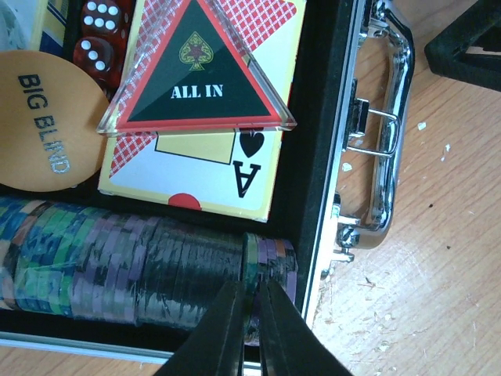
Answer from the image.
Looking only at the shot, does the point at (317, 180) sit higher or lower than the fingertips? Higher.
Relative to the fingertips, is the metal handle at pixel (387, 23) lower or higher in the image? Higher.
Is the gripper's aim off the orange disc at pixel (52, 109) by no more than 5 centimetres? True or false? False.
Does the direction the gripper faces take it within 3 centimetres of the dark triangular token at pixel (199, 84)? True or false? False.
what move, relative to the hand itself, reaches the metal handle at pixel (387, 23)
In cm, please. right: 5.5; up: 8.1; forward: 7.1
